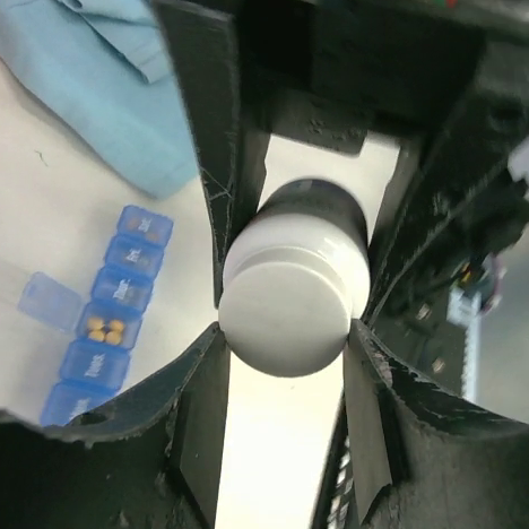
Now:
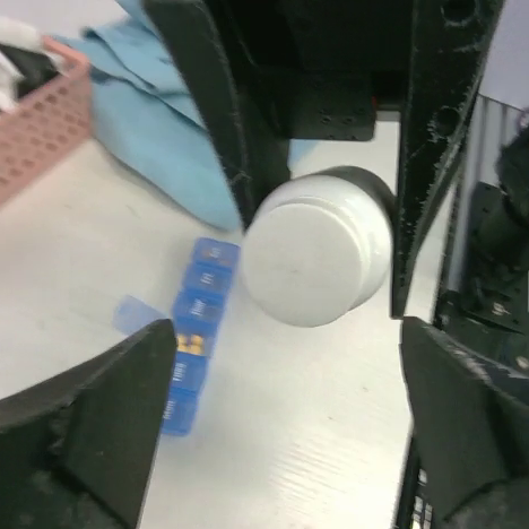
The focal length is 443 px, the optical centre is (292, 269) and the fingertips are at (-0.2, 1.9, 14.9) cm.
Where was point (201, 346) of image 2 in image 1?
[121, 333]
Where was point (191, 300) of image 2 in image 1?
[113, 279]
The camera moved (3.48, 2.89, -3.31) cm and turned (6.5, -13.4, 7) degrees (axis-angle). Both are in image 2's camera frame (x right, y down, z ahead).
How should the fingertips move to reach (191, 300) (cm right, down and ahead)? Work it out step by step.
Same point in image 1: (113, 279)
Lens distortion: small
Without the rotation = (113, 279) rotated by (-6.5, 13.4, -7) degrees = (229, 342)
Parallax in y = 342 - 300 = 42 px
Pixels from centre = 342 - 269 = 73 px
Depth = (focal length * move down - pixels from centre * move ahead) / parallax = (443 * 2.89 - 73 * (-3.31)) / 42 = (1280.27 - (-241.63)) / 42 = 1521.9 / 42 = 36.2 cm
Right of the camera = (x - centre x) * depth / focal length = (191 - 292) * 36.2 / 443 = -8.3 cm
Down from the camera = (y - centre y) * depth / focal length = (300 - 269) * 36.2 / 443 = 2.5 cm
Offset = (right, down, depth) - fingertips = (-8.3, 2.5, 36.2) - (-0.2, 1.9, 14.9) = (-8.1, 0.6, 21.3) cm
If I closed now, would that point be between the fingertips? no
